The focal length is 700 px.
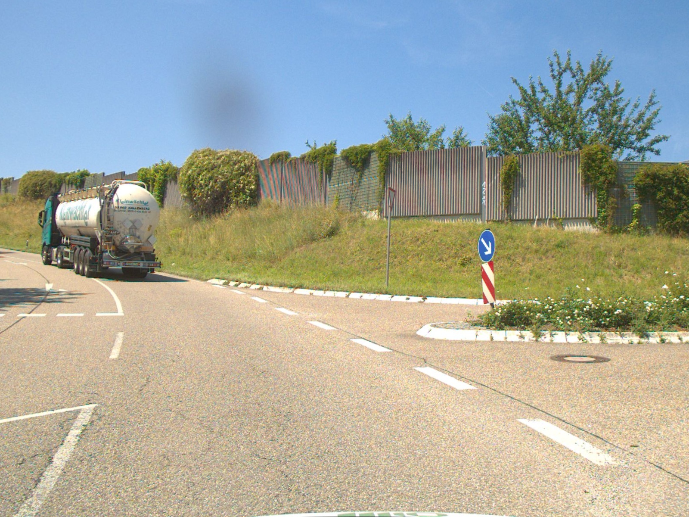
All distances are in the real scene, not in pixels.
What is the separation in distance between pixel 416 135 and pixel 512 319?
2934cm

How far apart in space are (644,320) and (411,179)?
70.4 ft

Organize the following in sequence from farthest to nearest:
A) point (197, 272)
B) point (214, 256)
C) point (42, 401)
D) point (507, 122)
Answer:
point (214, 256)
point (507, 122)
point (197, 272)
point (42, 401)

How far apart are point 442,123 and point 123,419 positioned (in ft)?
123

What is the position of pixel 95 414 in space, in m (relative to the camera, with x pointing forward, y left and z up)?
(6.59, 2.34, -1.40)

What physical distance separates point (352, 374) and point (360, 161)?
26.3 meters

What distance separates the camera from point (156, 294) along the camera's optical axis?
67.2 ft

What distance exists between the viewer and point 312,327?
13541 millimetres

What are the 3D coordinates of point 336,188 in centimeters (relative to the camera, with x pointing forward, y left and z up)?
(3665, 45, 351)

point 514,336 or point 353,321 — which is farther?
point 353,321

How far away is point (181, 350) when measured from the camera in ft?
34.5

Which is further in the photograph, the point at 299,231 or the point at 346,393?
the point at 299,231

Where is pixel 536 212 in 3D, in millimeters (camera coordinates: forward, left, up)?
(29229, -8098, 1870)

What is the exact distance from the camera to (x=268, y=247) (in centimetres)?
3203

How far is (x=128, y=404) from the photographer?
277 inches

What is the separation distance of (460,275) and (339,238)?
7695 millimetres

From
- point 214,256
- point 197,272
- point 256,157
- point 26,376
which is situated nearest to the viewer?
point 26,376

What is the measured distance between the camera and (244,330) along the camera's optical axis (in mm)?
12982

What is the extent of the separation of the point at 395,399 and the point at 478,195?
24.3 metres

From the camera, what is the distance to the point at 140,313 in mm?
15779

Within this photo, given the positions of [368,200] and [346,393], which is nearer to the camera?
[346,393]

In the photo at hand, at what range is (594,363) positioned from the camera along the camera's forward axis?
9.37m

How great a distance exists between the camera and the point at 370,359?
9773 mm
